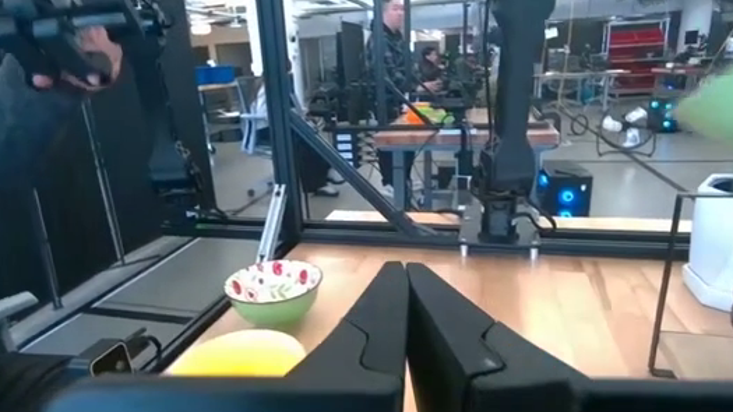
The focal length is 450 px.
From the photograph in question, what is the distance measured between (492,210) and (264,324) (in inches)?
15.59

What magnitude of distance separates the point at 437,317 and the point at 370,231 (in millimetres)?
830

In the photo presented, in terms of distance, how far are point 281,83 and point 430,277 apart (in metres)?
0.770

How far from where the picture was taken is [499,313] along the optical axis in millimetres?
595

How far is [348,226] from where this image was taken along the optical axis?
92.9 cm

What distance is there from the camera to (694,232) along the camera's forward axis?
1.969 feet

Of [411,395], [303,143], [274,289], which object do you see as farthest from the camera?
[303,143]

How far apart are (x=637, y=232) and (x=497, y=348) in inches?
33.68

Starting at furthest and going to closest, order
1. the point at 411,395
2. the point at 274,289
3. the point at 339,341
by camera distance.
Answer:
the point at 274,289 → the point at 411,395 → the point at 339,341

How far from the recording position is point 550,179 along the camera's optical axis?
314.7 centimetres

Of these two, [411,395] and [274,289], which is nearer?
[411,395]

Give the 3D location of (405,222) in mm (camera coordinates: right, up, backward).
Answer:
(74, -32, -868)

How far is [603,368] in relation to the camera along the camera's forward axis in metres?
0.470

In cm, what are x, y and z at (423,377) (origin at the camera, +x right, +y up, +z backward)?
(1.1, -3.3, -8.6)

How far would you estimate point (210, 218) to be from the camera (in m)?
1.003

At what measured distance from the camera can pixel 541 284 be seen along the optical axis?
669 mm

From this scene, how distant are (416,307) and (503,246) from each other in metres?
0.710

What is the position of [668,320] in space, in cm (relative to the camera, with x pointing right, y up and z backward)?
(36.7, -13.9, -54.7)

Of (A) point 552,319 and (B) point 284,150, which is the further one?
(B) point 284,150

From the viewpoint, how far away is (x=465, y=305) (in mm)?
81

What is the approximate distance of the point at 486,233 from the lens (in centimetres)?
77.4
